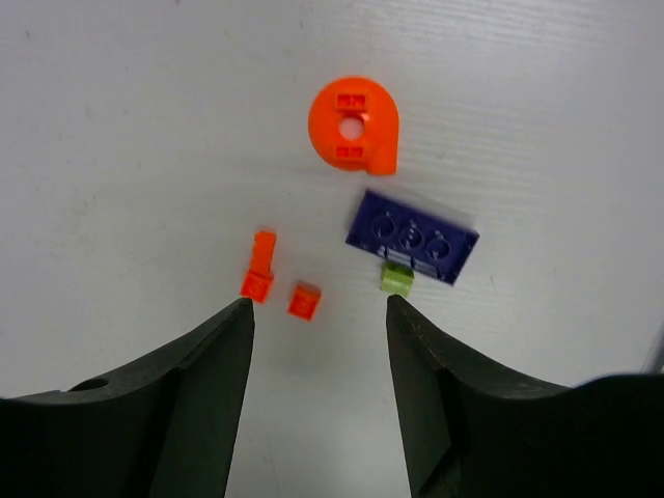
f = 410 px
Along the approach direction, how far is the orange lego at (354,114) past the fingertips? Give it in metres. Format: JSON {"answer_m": 0.10}
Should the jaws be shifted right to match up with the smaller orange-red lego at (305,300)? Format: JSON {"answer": false}
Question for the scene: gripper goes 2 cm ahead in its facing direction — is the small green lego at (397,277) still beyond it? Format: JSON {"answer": true}
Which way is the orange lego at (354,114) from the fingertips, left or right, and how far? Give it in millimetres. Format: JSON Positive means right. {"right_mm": 16}
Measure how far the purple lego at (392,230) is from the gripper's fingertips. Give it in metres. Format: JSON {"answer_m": 0.08}
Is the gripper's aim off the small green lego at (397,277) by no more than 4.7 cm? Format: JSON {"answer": false}
